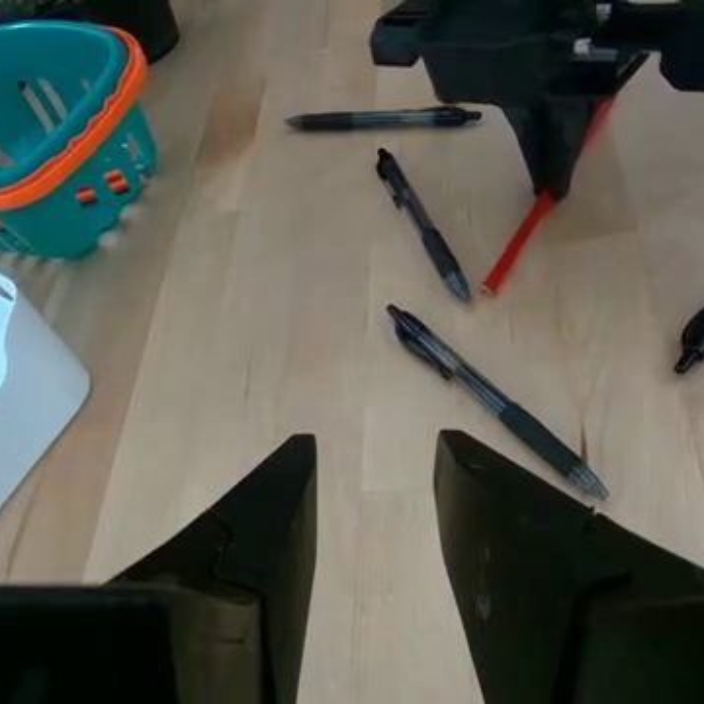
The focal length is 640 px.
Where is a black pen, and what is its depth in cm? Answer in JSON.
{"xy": [423, 343], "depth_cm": 31.9}
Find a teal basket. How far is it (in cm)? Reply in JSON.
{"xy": [32, 124], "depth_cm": 56.7}
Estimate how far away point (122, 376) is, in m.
0.385
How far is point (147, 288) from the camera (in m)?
0.423
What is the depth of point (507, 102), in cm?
25.6
